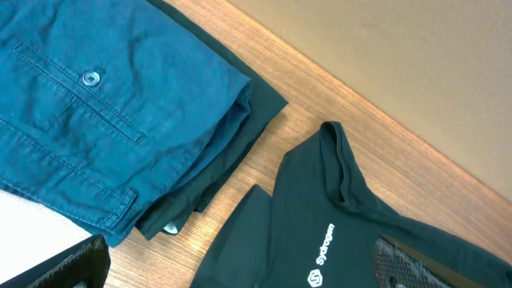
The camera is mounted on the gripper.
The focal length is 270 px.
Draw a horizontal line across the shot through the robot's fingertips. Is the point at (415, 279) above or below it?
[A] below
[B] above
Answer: A
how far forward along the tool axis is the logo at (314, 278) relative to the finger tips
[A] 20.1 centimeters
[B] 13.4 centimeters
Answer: A
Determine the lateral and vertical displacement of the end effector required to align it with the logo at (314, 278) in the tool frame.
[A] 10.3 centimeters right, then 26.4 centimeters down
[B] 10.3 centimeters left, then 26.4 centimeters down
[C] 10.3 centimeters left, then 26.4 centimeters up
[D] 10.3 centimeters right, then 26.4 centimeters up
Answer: A
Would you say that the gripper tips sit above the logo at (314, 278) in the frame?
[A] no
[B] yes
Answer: B
